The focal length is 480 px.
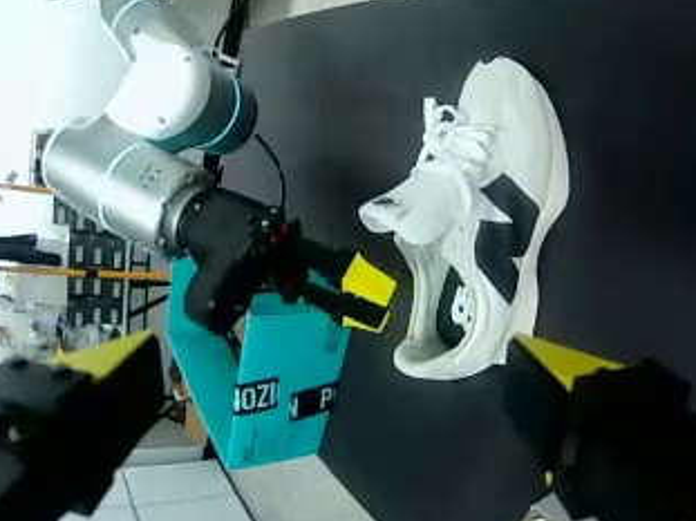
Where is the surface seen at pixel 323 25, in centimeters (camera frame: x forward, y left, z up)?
(72.2, 3.9, 39.3)

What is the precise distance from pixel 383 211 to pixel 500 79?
160 mm

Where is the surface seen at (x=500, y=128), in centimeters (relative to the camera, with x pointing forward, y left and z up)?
(36.7, -12.8, 10.6)

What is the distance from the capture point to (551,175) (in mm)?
364

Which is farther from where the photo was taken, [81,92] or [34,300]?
[34,300]

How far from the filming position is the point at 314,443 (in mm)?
717

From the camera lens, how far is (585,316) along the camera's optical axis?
36.8cm

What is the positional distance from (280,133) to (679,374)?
75.0 centimetres

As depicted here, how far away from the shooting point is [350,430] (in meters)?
0.66

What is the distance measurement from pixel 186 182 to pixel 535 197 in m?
0.30

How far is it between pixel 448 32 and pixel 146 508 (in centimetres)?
335.3

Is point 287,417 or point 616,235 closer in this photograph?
point 616,235

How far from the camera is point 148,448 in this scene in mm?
3188

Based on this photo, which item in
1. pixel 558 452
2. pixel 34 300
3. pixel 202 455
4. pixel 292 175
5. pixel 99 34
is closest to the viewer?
pixel 558 452

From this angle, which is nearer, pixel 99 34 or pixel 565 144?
pixel 565 144

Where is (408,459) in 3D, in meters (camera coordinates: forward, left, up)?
(0.558, -0.077, -0.255)

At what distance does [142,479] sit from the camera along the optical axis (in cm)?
298.7

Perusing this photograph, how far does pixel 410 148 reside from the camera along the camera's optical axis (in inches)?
21.71

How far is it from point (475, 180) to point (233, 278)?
0.21m

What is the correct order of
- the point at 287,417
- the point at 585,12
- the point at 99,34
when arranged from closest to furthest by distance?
the point at 585,12 < the point at 287,417 < the point at 99,34

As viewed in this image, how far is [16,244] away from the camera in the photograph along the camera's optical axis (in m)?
2.26

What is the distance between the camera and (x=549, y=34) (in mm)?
376

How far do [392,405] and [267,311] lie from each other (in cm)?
19.9
